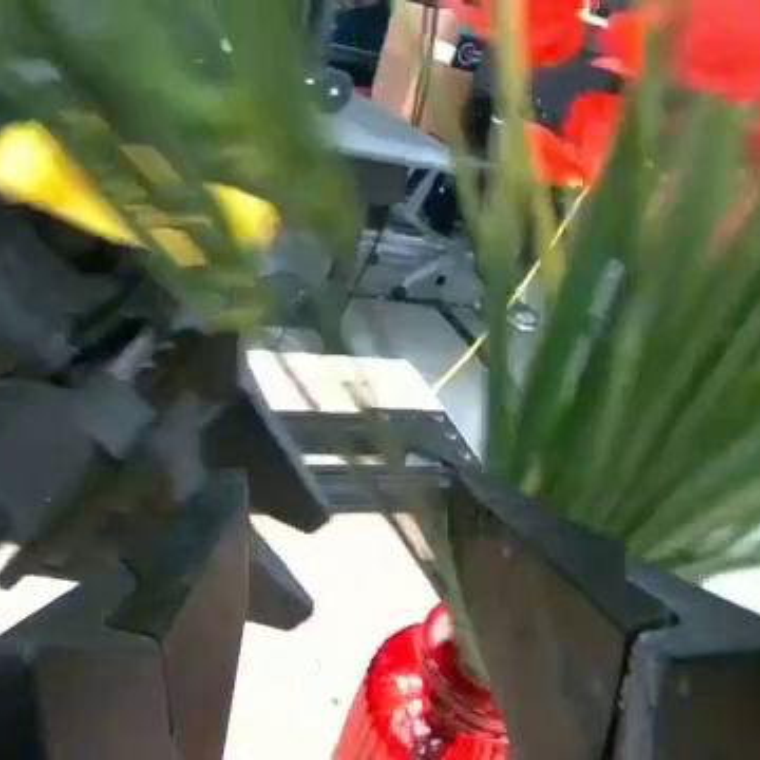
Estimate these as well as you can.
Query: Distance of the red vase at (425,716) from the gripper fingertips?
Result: 7.8 cm
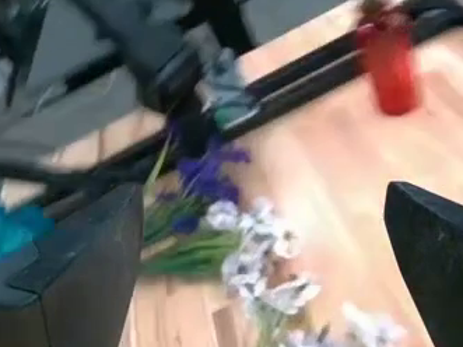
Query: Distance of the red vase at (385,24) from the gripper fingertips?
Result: 38.8 cm
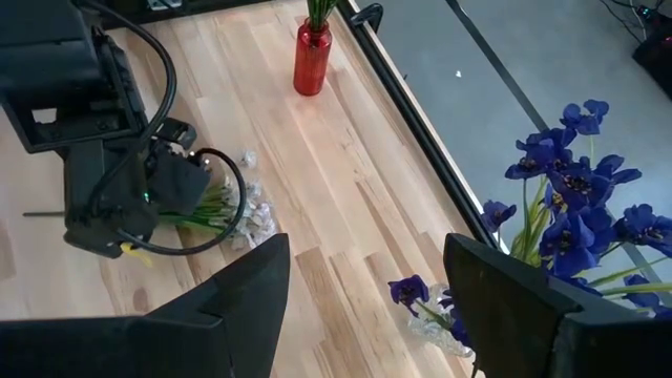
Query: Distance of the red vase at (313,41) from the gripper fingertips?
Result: 45.0 cm
